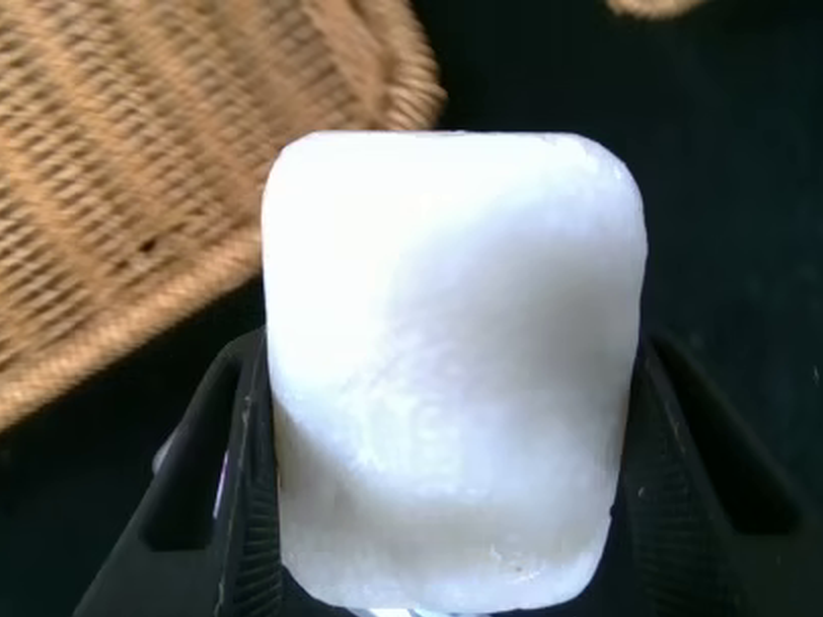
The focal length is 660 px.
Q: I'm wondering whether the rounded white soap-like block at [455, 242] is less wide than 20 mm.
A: no
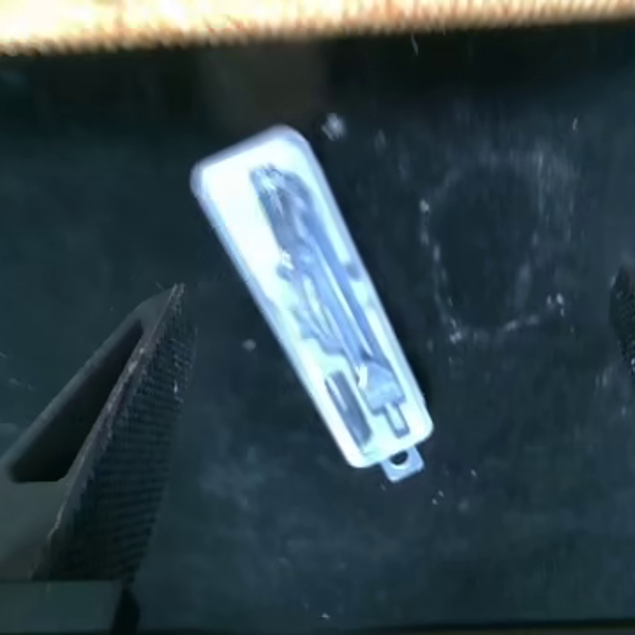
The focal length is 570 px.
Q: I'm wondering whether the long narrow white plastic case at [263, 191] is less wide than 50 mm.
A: yes
